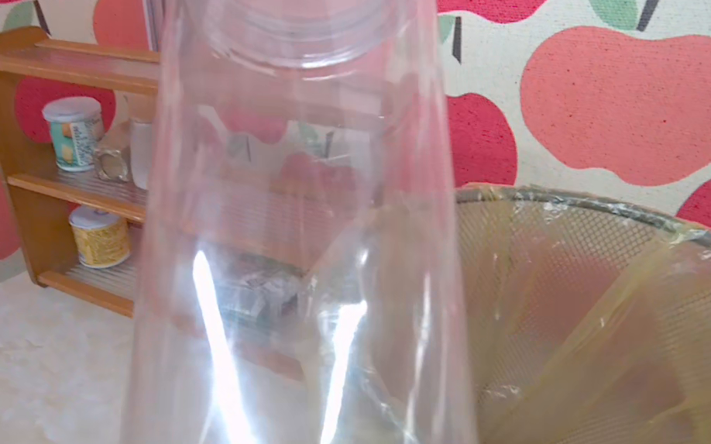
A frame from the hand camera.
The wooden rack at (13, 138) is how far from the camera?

I'd say 23.2in.

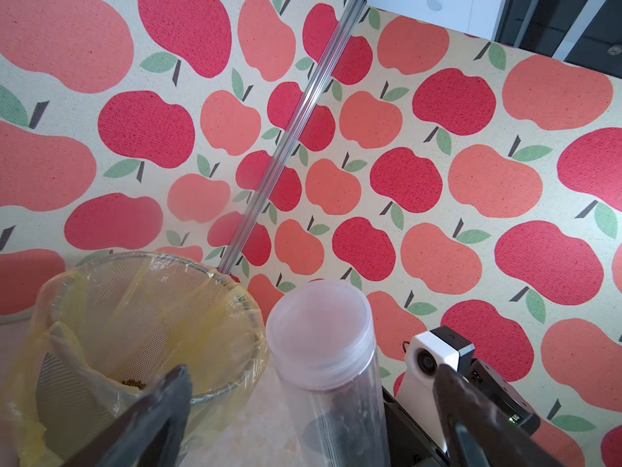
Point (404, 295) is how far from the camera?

I'd say 26.5in.

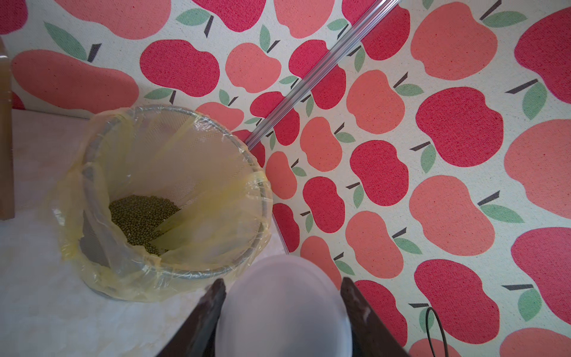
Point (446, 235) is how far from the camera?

I'd say 19.5in.

